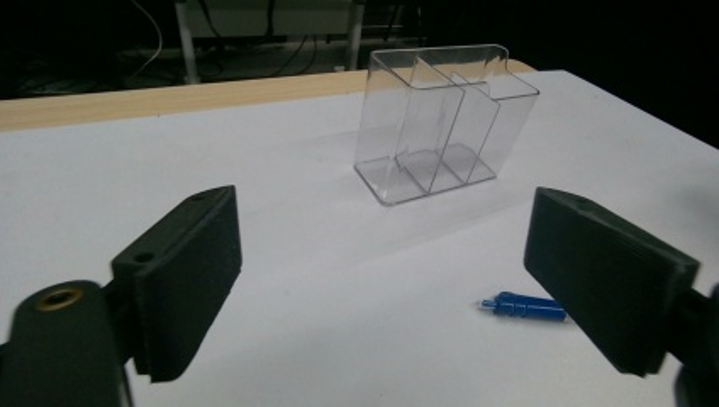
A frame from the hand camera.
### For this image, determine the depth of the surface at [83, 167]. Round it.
28 centimeters

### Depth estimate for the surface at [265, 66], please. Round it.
189 centimeters

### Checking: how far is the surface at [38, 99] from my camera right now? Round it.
37 centimeters

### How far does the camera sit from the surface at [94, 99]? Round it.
39 centimeters

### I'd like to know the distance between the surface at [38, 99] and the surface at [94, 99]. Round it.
5 centimeters

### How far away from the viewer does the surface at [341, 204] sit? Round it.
29 centimeters

